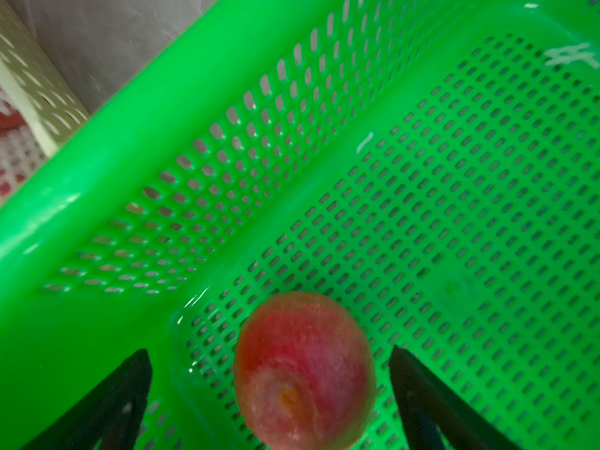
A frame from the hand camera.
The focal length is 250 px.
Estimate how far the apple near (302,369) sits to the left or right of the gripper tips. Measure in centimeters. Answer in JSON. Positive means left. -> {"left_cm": -1.1}
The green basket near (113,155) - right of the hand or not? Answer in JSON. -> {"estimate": false}
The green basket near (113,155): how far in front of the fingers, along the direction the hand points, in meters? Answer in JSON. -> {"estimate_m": 0.012}
